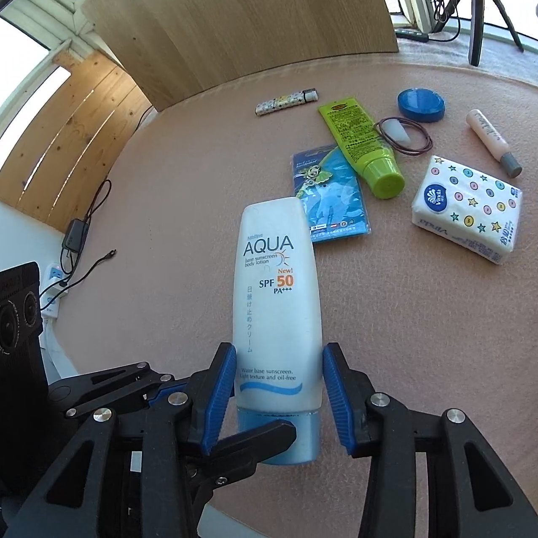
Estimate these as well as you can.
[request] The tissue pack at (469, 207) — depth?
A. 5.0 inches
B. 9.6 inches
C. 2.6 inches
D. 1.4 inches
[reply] A
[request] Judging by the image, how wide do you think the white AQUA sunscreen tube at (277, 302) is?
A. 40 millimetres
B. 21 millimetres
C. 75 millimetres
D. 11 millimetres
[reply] A
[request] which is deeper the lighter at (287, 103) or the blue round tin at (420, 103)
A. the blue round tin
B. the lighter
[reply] B
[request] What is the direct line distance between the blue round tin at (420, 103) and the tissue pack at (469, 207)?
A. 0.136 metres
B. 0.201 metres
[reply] A
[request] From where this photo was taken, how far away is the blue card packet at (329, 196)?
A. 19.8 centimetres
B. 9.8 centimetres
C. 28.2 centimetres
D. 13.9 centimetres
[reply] A
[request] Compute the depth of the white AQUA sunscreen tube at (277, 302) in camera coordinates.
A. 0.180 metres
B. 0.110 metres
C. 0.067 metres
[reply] B
